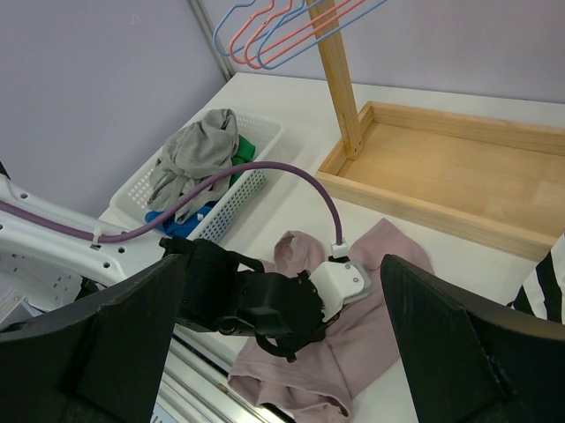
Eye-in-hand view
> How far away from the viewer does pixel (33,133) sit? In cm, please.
74.5 cm
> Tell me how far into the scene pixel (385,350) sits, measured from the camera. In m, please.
0.498 m
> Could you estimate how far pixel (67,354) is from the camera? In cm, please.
6.9 cm
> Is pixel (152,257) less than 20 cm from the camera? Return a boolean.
false
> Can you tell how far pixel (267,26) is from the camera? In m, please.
0.891 m
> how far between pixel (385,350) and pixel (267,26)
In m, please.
0.813 m
